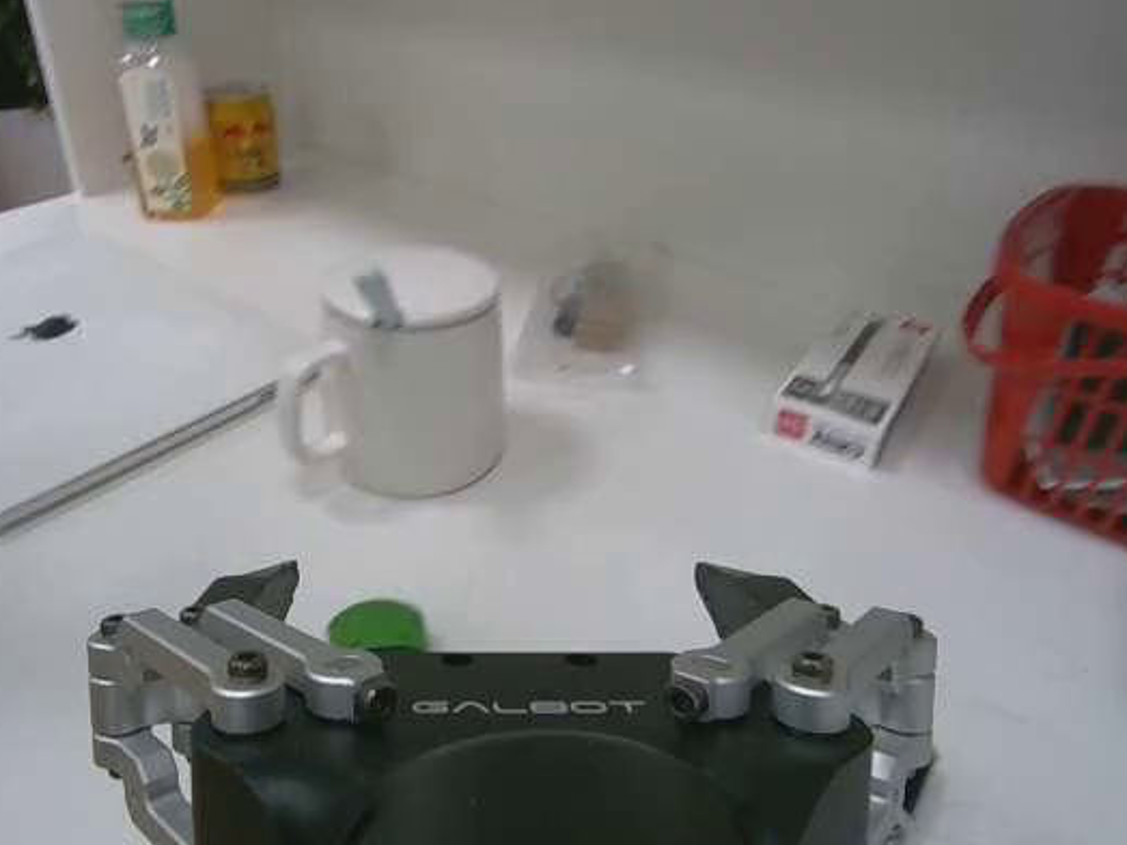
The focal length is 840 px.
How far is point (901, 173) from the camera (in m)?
0.532
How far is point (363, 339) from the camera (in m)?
0.375
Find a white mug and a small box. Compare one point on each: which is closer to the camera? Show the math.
White mug: at (414, 367), depth ~ 37.8 cm
Small box: at (847, 386), depth ~ 45.7 cm
Comparison: 37.8 < 45.7
Answer: white mug
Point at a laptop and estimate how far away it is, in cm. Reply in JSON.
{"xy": [39, 367], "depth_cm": 50.2}
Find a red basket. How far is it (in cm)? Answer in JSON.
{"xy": [1093, 382], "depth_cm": 35.6}
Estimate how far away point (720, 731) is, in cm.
12.0
